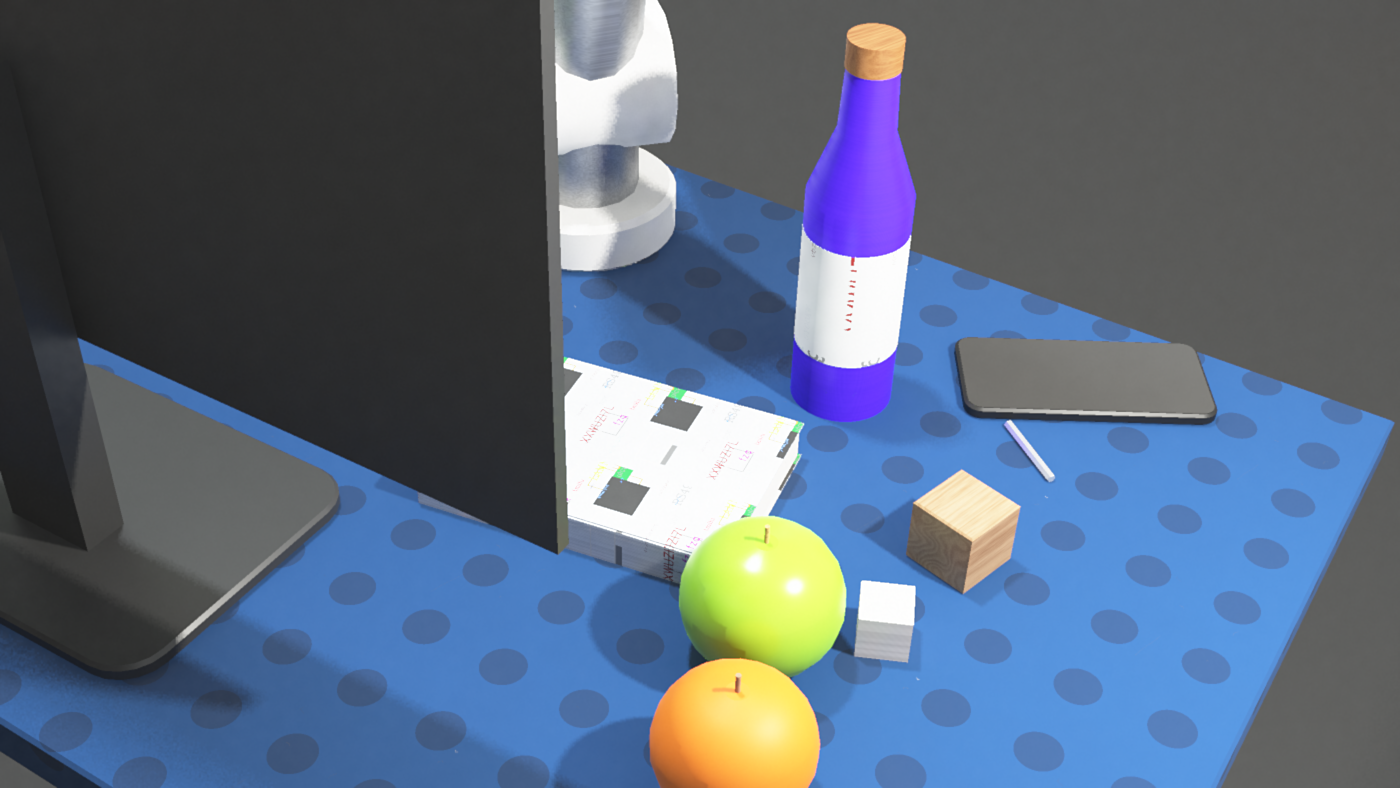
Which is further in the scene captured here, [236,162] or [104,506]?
[104,506]

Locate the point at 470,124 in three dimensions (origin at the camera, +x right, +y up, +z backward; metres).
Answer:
(-0.081, 0.096, -0.604)

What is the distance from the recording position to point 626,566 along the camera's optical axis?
89.3 centimetres

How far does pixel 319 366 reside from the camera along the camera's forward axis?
73.1 cm

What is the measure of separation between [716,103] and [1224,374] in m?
1.743

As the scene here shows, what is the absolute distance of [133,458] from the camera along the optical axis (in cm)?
93.5

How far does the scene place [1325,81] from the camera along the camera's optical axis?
2813 millimetres

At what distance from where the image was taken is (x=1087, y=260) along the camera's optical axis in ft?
7.804

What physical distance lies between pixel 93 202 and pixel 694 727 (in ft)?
1.150

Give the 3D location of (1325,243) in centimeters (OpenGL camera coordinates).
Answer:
(89.2, 21.5, -243.0)

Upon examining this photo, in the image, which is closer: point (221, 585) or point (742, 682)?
point (742, 682)

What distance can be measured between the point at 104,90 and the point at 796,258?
0.522 meters

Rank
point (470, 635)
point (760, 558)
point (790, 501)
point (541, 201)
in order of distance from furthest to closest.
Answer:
point (790, 501)
point (470, 635)
point (760, 558)
point (541, 201)

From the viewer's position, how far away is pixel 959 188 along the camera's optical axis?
99.15 inches

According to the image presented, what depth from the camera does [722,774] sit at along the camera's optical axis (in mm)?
723

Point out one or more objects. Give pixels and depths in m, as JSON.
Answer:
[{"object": "cube", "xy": [885, 621], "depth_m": 0.832}, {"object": "block", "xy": [962, 531], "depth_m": 0.865}]

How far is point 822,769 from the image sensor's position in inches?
31.23

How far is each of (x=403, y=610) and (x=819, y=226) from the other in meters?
0.299
